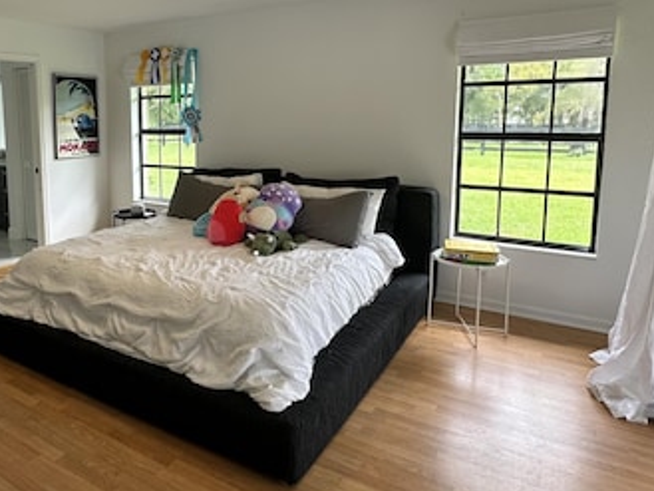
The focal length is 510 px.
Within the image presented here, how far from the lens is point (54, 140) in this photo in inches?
177

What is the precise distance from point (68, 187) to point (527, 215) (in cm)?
407

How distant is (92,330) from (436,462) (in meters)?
1.67

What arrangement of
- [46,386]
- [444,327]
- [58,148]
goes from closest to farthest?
[46,386] → [444,327] → [58,148]

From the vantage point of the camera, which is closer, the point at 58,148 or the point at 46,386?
the point at 46,386

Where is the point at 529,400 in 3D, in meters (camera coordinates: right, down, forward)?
(0.93, 0.72, 2.94)

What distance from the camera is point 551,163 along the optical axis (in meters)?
3.73

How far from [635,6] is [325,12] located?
6.32 feet

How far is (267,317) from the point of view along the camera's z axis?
224 centimetres

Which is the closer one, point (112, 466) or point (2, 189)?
point (112, 466)

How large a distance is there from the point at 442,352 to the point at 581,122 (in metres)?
1.71

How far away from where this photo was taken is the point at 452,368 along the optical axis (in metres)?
3.20

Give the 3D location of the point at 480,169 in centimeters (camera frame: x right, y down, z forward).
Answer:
(101, -57, 390)

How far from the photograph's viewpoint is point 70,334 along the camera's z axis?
100 inches

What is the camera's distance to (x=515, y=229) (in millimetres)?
3930

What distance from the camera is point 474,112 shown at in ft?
12.5

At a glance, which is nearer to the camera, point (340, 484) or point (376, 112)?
point (340, 484)

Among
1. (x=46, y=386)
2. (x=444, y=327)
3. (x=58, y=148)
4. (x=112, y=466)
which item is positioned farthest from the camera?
(x=58, y=148)

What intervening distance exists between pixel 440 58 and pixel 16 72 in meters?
3.96

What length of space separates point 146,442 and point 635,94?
11.0ft

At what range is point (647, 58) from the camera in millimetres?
3343

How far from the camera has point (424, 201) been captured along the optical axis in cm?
375

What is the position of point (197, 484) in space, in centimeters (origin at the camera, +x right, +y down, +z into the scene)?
(-53, 92, 209)
